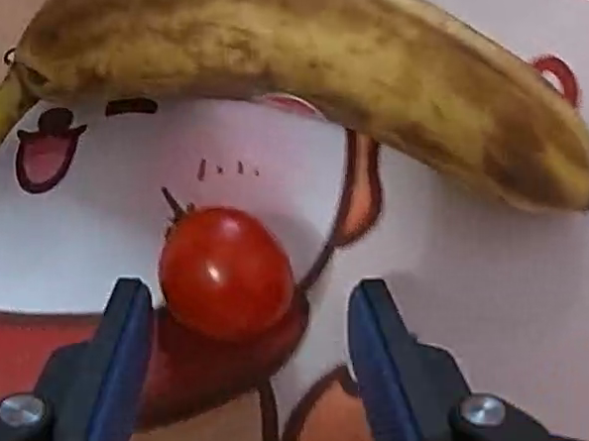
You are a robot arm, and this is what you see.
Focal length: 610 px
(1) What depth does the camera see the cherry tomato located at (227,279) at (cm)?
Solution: 11.5
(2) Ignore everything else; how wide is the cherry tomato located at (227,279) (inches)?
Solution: 1.1
